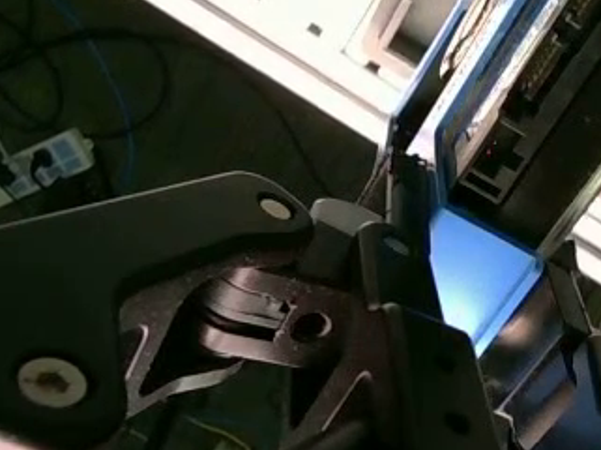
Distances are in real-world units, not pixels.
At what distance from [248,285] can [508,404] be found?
54 mm

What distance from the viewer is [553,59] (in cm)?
12.6

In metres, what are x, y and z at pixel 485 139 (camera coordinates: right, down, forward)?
(0.033, -0.015, 0.130)

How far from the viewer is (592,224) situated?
46.8 cm

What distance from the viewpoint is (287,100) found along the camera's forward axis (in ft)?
4.34

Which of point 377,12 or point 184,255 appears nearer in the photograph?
point 184,255

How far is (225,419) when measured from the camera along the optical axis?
1581 mm

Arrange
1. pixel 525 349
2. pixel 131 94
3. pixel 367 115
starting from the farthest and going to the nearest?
pixel 131 94 > pixel 367 115 > pixel 525 349

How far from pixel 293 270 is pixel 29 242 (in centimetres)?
3.7

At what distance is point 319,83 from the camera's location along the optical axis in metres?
0.46

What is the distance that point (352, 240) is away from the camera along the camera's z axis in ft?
0.39

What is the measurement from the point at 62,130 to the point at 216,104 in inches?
11.23

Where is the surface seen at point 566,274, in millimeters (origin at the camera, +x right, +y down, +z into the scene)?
(50, 9, 133)

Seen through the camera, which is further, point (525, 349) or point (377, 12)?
point (377, 12)

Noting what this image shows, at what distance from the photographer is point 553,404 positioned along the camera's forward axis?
0.11 meters

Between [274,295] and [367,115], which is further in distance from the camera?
[367,115]

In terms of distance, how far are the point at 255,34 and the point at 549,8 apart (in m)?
0.34

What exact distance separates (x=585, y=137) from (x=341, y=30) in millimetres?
334

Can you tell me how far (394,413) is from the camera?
8.1 centimetres

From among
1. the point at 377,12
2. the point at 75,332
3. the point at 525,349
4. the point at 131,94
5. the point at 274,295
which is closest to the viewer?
the point at 75,332

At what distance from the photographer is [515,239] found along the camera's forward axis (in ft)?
0.43

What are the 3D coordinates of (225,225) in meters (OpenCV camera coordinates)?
(-0.010, 0.000, 0.101)
